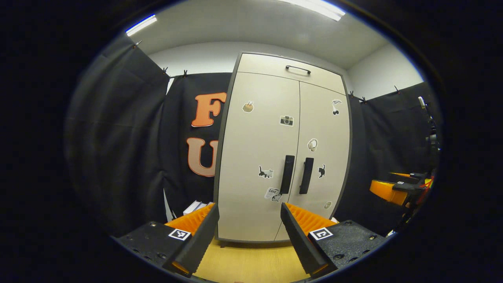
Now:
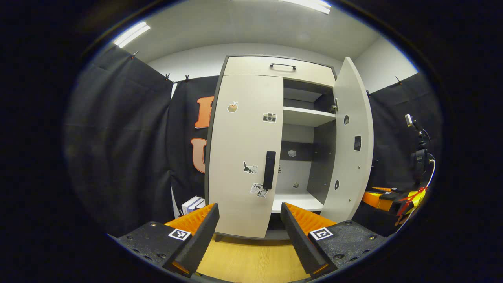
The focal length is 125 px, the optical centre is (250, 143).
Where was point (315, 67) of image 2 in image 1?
[326, 73]
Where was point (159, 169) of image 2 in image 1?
[151, 170]
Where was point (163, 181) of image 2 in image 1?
[155, 183]
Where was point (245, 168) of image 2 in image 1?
[260, 172]
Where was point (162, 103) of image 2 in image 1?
[156, 98]
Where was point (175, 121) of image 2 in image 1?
[170, 118]
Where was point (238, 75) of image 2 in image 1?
[253, 74]
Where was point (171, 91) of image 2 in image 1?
[166, 86]
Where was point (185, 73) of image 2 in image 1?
[184, 68]
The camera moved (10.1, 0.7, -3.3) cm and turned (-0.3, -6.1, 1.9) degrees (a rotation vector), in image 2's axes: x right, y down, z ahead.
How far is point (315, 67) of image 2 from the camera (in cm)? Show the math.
Match in image 1: (326, 73)
Lens distortion: too large to triangulate
Depth by eye ~ 44.8 cm
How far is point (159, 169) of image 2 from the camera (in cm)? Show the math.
Match in image 1: (151, 170)
Lens distortion: too large to triangulate
Depth by eye ~ 89.7 cm
